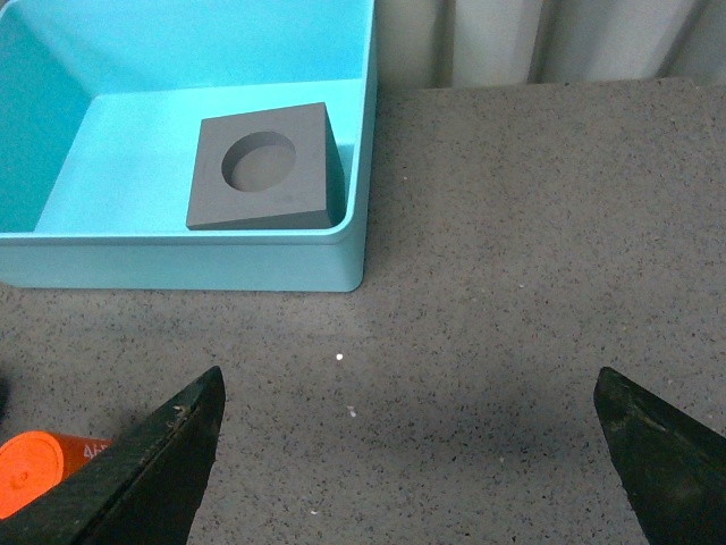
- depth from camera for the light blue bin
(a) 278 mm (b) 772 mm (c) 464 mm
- c
